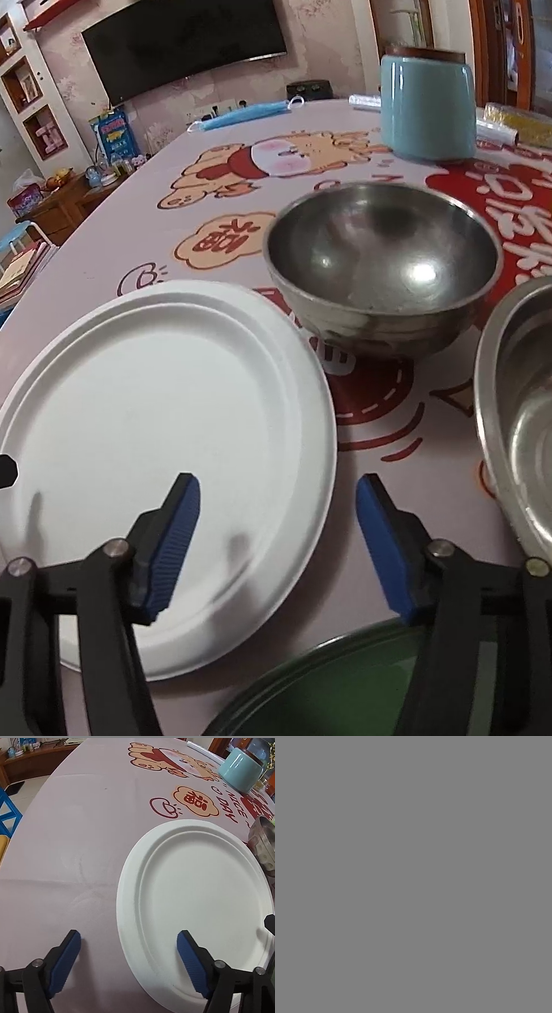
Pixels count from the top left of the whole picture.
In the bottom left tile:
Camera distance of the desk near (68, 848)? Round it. about 15 centimetres
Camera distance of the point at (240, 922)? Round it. about 15 centimetres
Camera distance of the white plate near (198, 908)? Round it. about 15 centimetres
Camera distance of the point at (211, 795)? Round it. about 25 centimetres
